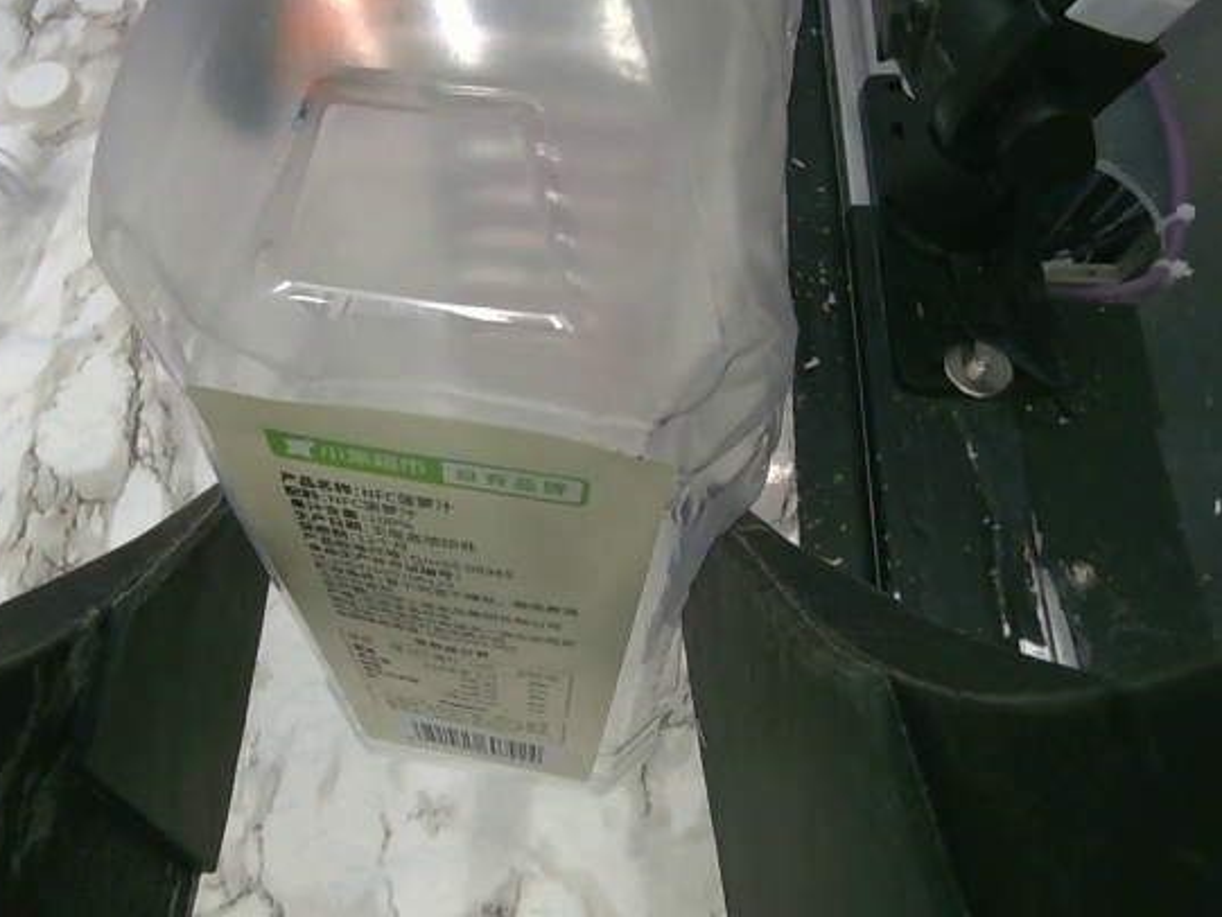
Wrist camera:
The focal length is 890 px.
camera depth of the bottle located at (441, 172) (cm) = 9.2
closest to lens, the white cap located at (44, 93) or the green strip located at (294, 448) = green strip
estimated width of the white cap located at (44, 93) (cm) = 4.3
